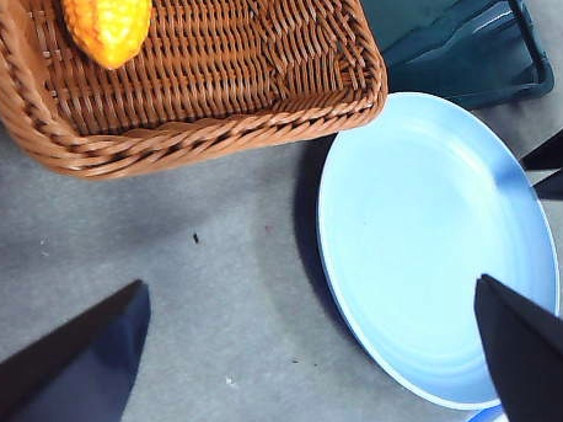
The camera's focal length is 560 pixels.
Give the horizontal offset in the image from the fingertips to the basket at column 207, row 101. The TCP must translate sideways to align with the basket at column 207, row 101, by 2.4 inches to the left.
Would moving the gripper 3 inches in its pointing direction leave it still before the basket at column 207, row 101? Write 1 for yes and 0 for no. 1
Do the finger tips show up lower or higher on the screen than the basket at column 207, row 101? The finger tips are lower in the shot.
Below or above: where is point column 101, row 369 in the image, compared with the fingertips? In the image, point column 101, row 369 is below the fingertips.
